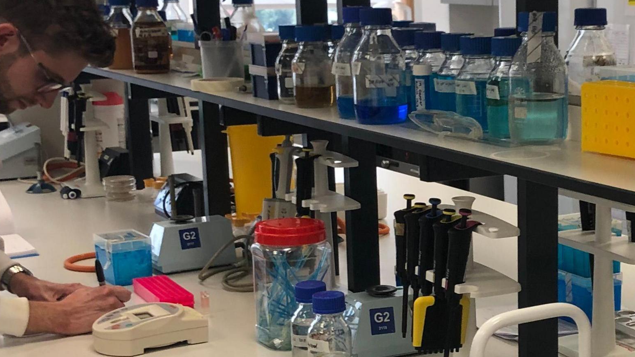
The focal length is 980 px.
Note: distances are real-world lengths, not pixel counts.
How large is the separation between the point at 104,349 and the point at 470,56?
90cm

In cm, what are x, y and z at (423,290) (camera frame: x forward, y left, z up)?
(170, -18, -19)

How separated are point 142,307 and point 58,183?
1.75m

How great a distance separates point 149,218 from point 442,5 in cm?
473

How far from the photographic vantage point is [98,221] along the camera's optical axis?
10.2ft

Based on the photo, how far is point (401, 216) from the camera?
178 centimetres

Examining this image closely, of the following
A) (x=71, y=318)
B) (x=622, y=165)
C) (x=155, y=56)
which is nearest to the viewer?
(x=622, y=165)

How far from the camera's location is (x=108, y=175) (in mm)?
3637

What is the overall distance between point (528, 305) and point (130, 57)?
182 centimetres

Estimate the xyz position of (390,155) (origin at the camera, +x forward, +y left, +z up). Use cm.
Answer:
(310, -23, 7)

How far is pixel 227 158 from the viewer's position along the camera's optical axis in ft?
9.27

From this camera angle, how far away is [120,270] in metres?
2.40

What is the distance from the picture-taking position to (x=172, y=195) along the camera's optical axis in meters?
2.86

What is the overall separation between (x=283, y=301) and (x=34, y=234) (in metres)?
1.29

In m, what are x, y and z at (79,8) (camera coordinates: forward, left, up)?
(1.93, 0.47, 0.34)

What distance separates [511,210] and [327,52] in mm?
1125

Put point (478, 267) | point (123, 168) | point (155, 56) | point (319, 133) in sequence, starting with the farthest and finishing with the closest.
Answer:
1. point (123, 168)
2. point (155, 56)
3. point (319, 133)
4. point (478, 267)

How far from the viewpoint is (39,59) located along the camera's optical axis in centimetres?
193

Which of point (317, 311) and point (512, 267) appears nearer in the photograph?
point (317, 311)

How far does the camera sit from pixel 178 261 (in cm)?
252

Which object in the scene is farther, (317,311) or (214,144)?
(214,144)

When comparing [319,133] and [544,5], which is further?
[319,133]

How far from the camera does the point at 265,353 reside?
6.34 ft
